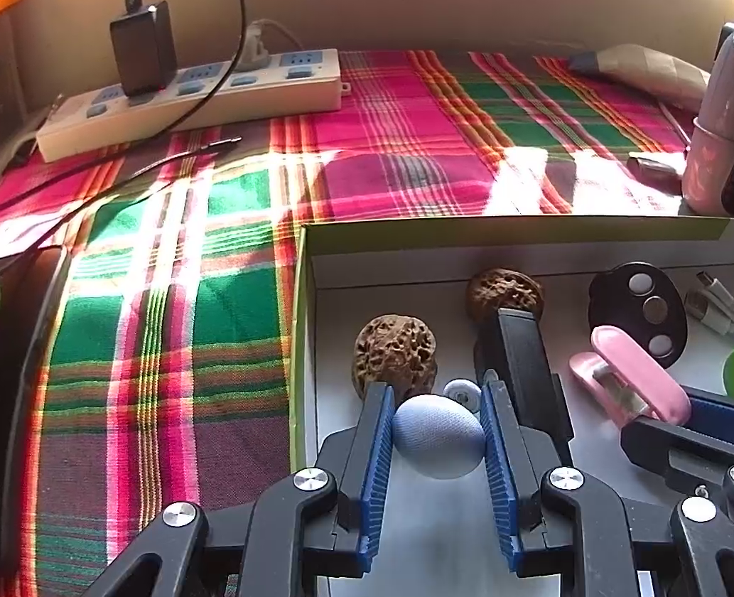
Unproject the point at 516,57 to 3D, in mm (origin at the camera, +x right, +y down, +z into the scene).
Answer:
(151, -257, 393)

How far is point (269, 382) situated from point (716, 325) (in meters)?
0.197

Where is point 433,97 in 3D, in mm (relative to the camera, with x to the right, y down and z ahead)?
(47, -155, 310)

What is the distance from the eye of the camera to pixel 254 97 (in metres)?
0.275

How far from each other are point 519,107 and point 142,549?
35.0cm

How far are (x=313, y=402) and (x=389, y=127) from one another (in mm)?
202

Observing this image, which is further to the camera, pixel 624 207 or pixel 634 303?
pixel 624 207

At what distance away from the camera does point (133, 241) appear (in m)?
0.206

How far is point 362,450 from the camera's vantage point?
3.56 inches

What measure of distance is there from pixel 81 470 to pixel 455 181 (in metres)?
0.224

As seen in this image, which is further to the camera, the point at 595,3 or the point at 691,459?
the point at 595,3

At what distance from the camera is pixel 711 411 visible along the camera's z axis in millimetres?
110

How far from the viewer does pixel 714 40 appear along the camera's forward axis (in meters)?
0.392

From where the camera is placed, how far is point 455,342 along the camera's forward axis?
16.2 cm

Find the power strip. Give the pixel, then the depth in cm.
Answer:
[276, 94], 27.6 cm

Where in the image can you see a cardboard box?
(303,355)

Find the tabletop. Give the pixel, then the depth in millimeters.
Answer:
[167, 341], 166 millimeters

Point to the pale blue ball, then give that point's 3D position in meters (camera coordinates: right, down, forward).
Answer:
(437,435), at (0.017, 0.034, 0.103)

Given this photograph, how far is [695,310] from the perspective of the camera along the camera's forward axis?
163 millimetres

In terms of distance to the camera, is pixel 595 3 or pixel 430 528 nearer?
pixel 430 528

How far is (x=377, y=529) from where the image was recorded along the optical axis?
0.260 feet
